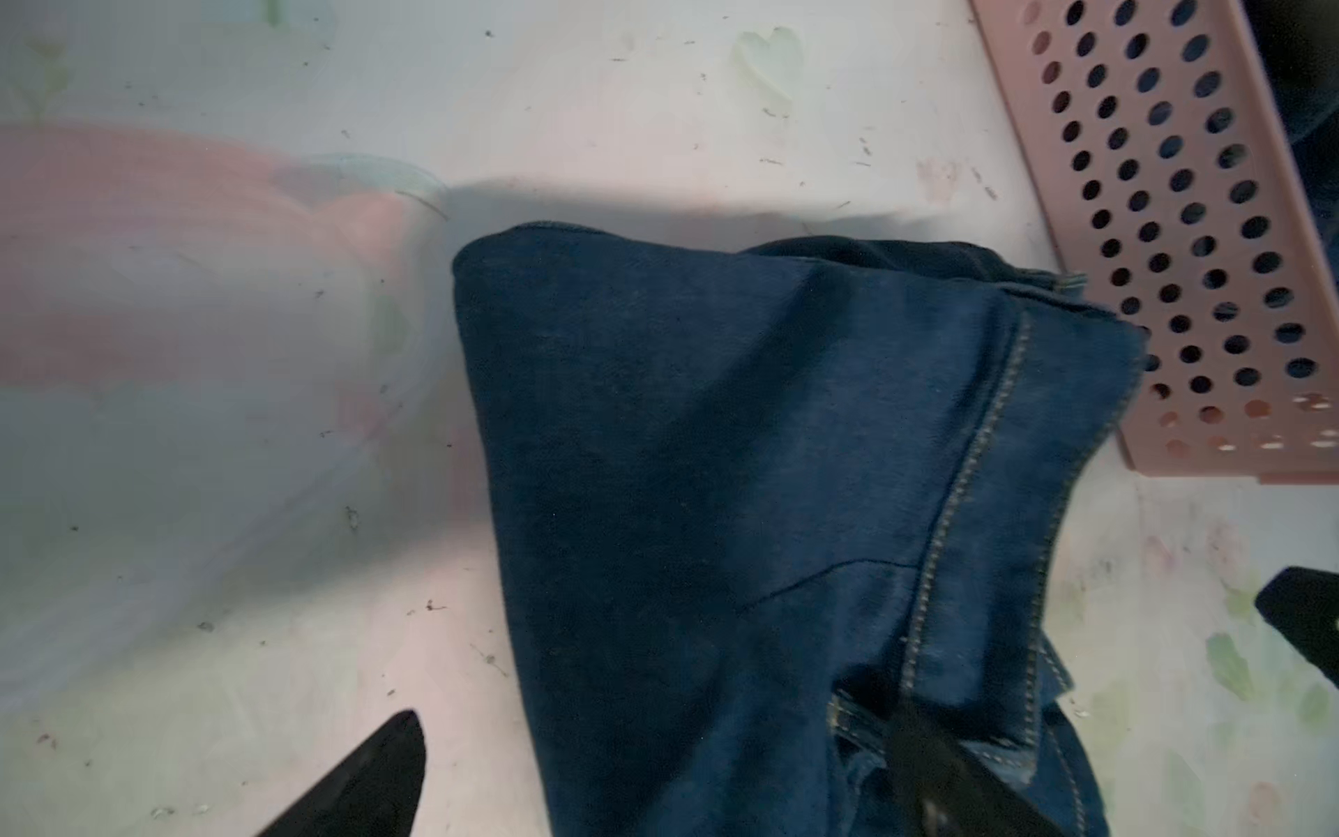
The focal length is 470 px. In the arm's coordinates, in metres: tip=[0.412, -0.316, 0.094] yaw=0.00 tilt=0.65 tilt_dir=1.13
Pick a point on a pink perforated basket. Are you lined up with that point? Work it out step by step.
Pink perforated basket: pixel (1137, 88)
Going straight down, the gripper lands at: (606, 662)
Error right in the picture ~ 0.237 m
Error up in the picture ~ 0.213 m
Picture right, in the arm's axes = (cos(yaw), sin(yaw)) = (cos(0.00), sin(0.00)) = (1.000, 0.000)
Picture up, in the arm's axes = (-sin(yaw), cos(yaw)) = (0.000, 1.000)
Move = error right * picture right + error up * picture up = 0.237 * (1.000, 0.000) + 0.213 * (0.000, 1.000) = (0.237, 0.213) m
Target = tip + move = (0.412, -0.316) + (0.237, 0.213) = (0.649, -0.103) m
Length of the move = sqrt(0.237**2 + 0.213**2) = 0.319 m
Lined up (within 0.02 m)? 0.319 >= 0.02, so no
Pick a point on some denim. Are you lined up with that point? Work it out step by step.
Denim: pixel (792, 434)
Going straight down, the gripper lands at: (606, 662)
Error right in the picture ~ 0.054 m
Error up in the picture ~ 0.060 m
Picture right, in the arm's axes = (cos(yaw), sin(yaw)) = (cos(0.00), sin(0.00)) = (1.000, 0.000)
Picture up, in the arm's axes = (-sin(yaw), cos(yaw)) = (0.000, 1.000)
Move = error right * picture right + error up * picture up = 0.054 * (1.000, 0.000) + 0.060 * (0.000, 1.000) = (0.054, 0.060) m
Target = tip + move = (0.412, -0.316) + (0.054, 0.060) = (0.466, -0.256) m
Length of the move = sqrt(0.054**2 + 0.060**2) = 0.081 m
Lined up (within 0.02 m)? 0.081 >= 0.02, so no
